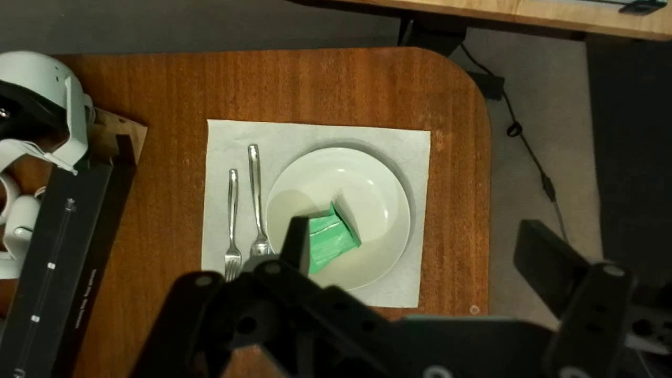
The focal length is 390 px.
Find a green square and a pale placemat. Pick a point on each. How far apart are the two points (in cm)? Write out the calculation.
Green square: pixel (333, 239), depth: about 57.9 cm
Pale placemat: pixel (226, 147), depth: about 61.2 cm
Difference across the image: about 22.2 cm
Depth difference = 61.2 - 57.9 = 3.3 cm
Distance = sqrt(difference across the image^2 + depth difference^2) = sqrt(22.2^2 + 3.3^2) = 22.4 cm
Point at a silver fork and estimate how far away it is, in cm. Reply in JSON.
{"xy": [233, 214], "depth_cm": 61.7}
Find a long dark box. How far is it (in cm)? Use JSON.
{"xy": [68, 252], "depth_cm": 57.1}
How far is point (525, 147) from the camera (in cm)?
133.4
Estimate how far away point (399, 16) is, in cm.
61.8
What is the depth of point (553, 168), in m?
1.339
